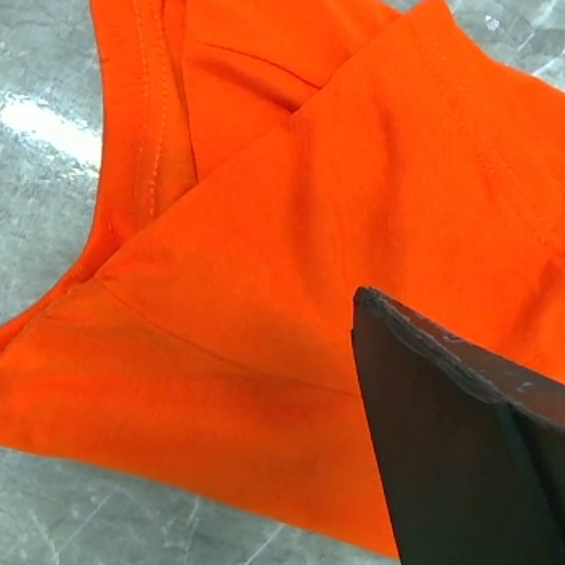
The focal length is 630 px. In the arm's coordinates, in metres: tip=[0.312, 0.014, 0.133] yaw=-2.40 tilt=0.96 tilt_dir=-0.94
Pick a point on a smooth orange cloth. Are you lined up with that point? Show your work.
Smooth orange cloth: at (317, 143)
Where the gripper would land if lowered straight down: (146, 286)
Offset right in the image ≈ 0.071 m
Offset up in the image ≈ 0.060 m
Image right, in the arm's axes = (cos(yaw), sin(yaw)) = (cos(-2.40), sin(-2.40)) = (-0.737, -0.675)
Image up, in the arm's axes = (-sin(yaw), cos(yaw)) = (0.675, -0.737)
Move = offset right × image right + offset up × image up = 0.071 × (-0.737, -0.675) + 0.060 × (0.675, -0.737) = (-0.012, -0.092) m
Target = tip + move = (0.312, 0.014) + (-0.012, -0.092) = (0.300, -0.078) m
Length of the move = √((-0.012)² + (-0.092)²) = 0.093 m
Lined up (within 0.02 m)? 0.093 ≥ 0.02, so no
